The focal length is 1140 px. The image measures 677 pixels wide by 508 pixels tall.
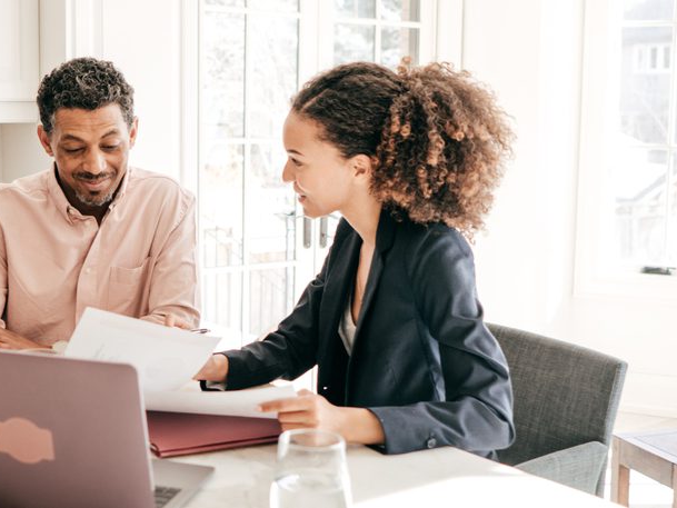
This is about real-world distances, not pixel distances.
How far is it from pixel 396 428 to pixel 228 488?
26 centimetres

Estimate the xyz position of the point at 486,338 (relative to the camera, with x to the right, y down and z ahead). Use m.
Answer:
(0.21, 0.12, 1.69)

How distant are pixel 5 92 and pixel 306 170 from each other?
1.58 m

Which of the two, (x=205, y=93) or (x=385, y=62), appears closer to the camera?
(x=205, y=93)

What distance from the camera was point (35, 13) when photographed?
3.17 m

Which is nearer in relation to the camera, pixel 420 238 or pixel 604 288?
pixel 420 238

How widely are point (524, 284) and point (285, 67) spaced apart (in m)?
1.33

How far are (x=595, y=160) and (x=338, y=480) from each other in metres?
3.53

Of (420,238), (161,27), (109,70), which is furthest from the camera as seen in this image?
(161,27)

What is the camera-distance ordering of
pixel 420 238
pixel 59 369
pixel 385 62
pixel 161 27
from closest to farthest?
pixel 59 369 < pixel 420 238 < pixel 161 27 < pixel 385 62

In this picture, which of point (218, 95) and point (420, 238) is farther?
point (218, 95)

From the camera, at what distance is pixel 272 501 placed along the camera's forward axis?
3.66 feet

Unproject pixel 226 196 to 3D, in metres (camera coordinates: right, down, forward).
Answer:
(-0.36, -0.19, 3.67)

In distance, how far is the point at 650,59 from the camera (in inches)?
172

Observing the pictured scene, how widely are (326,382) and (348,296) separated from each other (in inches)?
6.0

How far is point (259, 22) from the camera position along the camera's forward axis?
3.64m

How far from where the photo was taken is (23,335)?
7.79ft

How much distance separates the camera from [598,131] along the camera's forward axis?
4.42 metres

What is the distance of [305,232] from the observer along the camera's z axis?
397cm

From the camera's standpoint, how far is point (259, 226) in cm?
381

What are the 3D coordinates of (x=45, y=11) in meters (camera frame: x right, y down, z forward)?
(-0.83, -0.69, 3.15)

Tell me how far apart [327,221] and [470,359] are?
2396 millimetres

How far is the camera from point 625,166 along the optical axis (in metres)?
4.48
